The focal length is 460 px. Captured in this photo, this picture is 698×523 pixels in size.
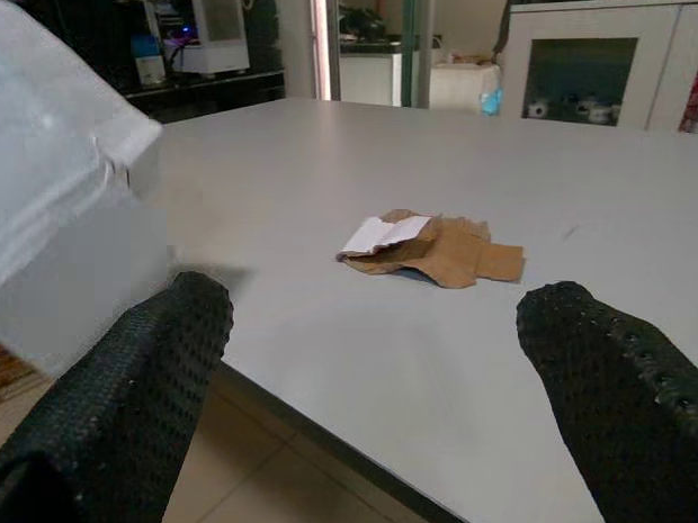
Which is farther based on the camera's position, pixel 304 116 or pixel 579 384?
pixel 304 116

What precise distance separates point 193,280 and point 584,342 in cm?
7.3

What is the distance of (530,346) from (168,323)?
0.242ft

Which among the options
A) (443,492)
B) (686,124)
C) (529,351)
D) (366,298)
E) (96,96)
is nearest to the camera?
(529,351)

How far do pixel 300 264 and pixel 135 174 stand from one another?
0.449 feet

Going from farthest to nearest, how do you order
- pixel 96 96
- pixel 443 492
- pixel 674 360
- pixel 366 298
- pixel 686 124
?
pixel 686 124, pixel 366 298, pixel 96 96, pixel 443 492, pixel 674 360

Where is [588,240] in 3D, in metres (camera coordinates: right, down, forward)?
(0.185, -0.017, 0.356)

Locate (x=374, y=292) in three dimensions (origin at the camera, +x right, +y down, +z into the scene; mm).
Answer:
(16, 21, 304)

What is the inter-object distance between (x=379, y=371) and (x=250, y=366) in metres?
0.069

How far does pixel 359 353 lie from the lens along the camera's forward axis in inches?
9.80

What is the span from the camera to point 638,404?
6.6 cm

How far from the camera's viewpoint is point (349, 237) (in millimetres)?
382

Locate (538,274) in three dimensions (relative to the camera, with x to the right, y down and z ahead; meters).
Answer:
(0.129, 0.009, 0.313)

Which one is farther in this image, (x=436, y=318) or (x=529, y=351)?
(x=436, y=318)

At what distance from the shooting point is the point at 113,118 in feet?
0.793

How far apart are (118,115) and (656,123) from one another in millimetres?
1151

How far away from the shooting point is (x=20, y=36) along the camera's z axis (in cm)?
22.0

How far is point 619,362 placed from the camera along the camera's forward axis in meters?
0.071

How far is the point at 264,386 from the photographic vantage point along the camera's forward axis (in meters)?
0.230

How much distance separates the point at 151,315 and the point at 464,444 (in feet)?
0.527

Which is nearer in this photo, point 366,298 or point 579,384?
point 579,384

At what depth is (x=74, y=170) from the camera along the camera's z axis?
0.214 meters

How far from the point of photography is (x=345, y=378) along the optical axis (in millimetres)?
233
